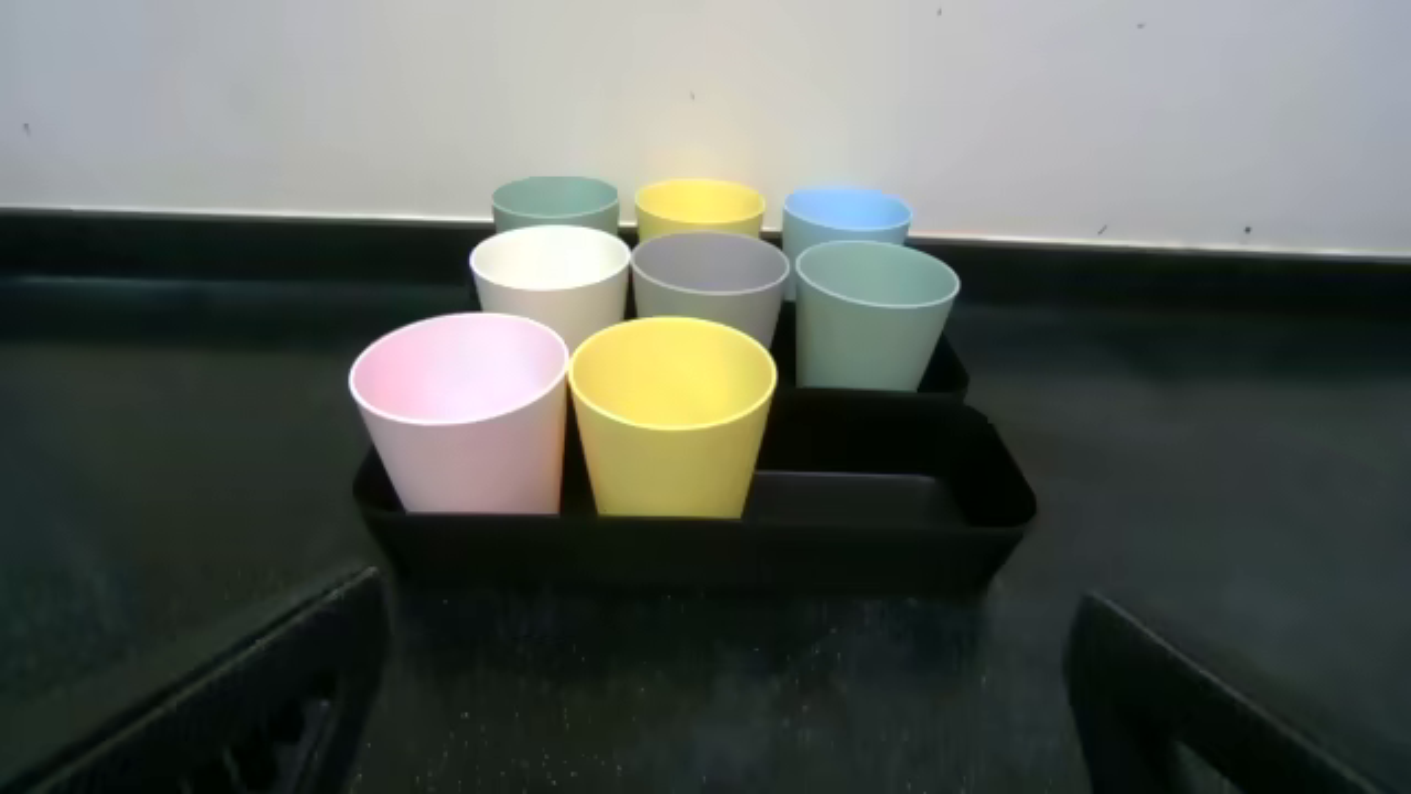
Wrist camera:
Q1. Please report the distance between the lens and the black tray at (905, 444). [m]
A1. About 0.328 meters from the camera.

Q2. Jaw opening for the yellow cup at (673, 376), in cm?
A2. 6.5 centimeters, roughly.

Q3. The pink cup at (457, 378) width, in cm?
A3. I'd say 6.7 centimeters.

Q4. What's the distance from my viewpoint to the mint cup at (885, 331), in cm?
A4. Looks like 32.2 centimeters.

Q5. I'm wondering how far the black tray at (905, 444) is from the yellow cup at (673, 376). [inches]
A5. The distance is about 4.5 inches.

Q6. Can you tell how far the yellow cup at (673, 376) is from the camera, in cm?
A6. I'd say 29.3 centimeters.

